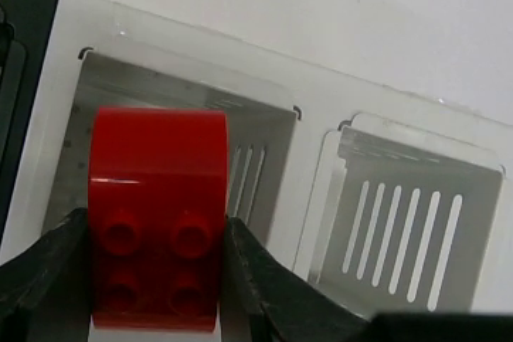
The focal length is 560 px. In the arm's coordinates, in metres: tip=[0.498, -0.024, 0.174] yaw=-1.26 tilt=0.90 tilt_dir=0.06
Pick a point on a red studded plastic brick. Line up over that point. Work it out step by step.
Red studded plastic brick: pixel (158, 159)
Spot straight below the gripper: (155, 226)
Offset right in the image ≈ -0.005 m
Offset up in the image ≈ 0.017 m
Image right, in the arm's axes = (cos(yaw), sin(yaw)) = (cos(-1.26), sin(-1.26)) = (0.306, -0.952)
Image up, in the arm's axes = (-sin(yaw), cos(yaw)) = (0.952, 0.306)
Move = offset right × image right + offset up × image up = -0.005 × (0.306, -0.952) + 0.017 × (0.952, 0.306) = (0.015, 0.010) m
Target = tip + move = (0.498, -0.024) + (0.015, 0.010) = (0.513, -0.014) m
Distance to move = √(0.015² + 0.010²) = 0.018 m
Lined up already (within 0.02 m)? 0.018 < 0.02, so yes
